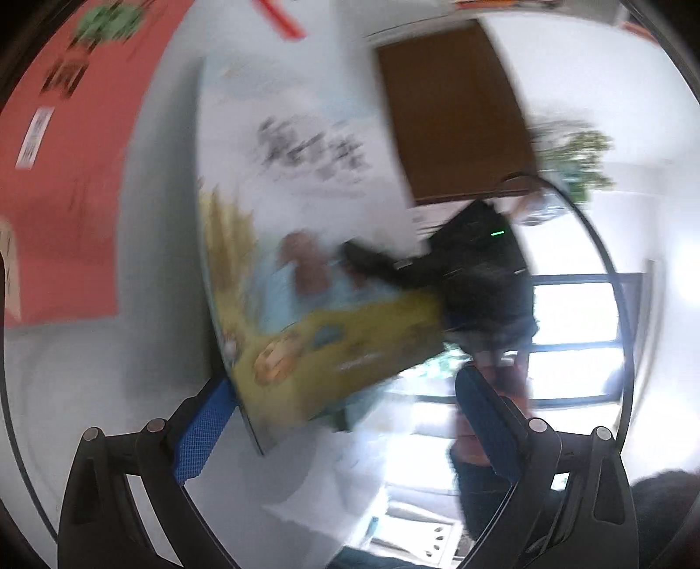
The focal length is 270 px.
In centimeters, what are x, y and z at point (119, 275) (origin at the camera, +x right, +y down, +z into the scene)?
(-8.0, -0.6, 6.9)

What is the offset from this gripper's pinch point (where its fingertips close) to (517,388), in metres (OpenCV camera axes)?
(0.122, 0.034, 0.024)

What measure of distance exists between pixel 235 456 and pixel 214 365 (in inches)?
1.88

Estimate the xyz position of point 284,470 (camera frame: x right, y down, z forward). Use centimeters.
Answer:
(-3.8, 10.7, 13.3)

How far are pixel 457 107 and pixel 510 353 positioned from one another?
0.391 m

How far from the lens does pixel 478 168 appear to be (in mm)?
350

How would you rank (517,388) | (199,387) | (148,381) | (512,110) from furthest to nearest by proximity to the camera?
(512,110), (517,388), (199,387), (148,381)

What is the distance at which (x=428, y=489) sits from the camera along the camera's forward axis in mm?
1151

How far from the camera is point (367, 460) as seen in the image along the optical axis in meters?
0.233

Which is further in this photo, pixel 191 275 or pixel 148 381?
pixel 191 275

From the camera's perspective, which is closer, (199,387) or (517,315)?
(199,387)

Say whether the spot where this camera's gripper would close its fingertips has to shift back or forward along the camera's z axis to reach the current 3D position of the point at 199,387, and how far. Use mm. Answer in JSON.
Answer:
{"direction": "back", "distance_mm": 35}

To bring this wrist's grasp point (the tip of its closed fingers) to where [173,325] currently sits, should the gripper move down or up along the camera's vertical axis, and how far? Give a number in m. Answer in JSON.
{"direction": "up", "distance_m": 0.022}

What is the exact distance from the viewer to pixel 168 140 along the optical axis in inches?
3.20

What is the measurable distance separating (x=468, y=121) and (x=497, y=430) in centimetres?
43.9

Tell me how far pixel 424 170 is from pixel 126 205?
418mm

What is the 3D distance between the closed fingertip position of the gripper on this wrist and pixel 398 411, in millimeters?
229

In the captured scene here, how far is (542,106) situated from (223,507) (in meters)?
1.382

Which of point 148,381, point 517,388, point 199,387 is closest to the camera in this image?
point 148,381

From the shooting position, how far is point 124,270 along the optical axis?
0.071m

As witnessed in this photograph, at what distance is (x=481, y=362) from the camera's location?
17.6 centimetres

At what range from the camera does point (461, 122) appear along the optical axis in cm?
34.1

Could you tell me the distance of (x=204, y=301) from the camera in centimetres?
10.2

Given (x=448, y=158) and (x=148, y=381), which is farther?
(x=448, y=158)

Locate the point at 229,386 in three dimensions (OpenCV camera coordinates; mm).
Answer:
(-47, 38, 95)

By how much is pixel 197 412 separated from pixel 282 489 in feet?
0.337

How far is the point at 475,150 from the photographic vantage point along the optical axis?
34.5 cm
